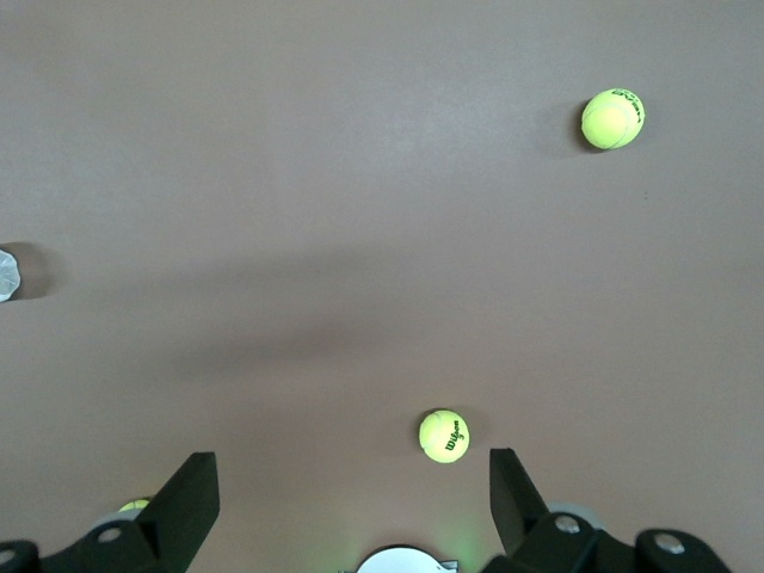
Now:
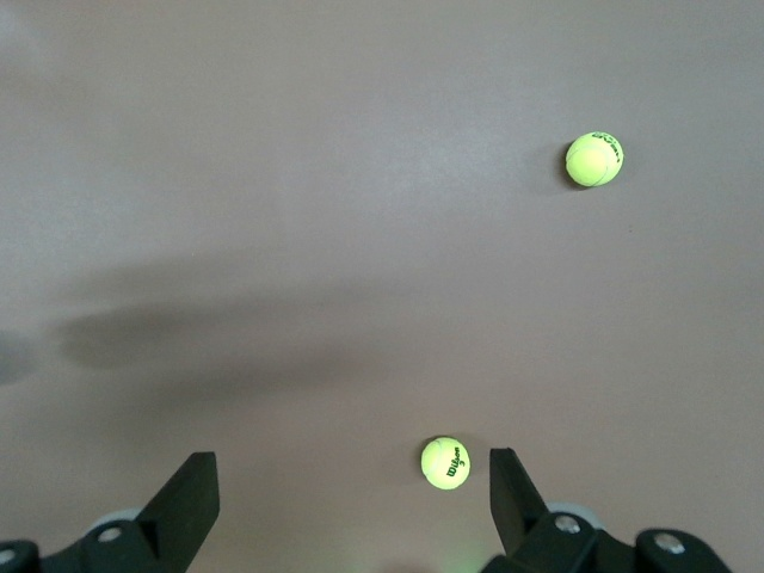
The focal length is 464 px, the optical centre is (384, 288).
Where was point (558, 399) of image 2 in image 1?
[561, 373]
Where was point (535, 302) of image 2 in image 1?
[542, 272]
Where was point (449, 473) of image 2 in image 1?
[448, 447]
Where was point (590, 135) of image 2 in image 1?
[610, 92]
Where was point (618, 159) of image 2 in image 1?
[640, 119]
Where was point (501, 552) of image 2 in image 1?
on the gripper
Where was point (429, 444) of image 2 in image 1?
[427, 417]
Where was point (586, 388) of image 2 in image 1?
[592, 362]
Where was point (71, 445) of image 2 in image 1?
[57, 414]
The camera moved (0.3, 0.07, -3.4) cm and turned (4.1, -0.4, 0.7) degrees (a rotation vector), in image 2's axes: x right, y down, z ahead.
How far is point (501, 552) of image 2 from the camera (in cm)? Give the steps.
Same point in image 1: it moves with the camera, so can't triangulate
Estimated depth ≈ 71.3 cm
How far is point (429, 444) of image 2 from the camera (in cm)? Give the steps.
Same point in image 1: (427, 417)
Lens distortion: small
With the camera's turn undone = (427, 417) rotated by (-4.1, 0.4, -0.7) degrees = (433, 453)
Parallax in y = 453 - 444 = 9 px, too small to triangulate
Estimated depth ≈ 66.4 cm
